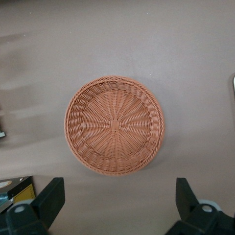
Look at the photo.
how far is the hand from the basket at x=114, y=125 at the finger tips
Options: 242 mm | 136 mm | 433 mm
433 mm

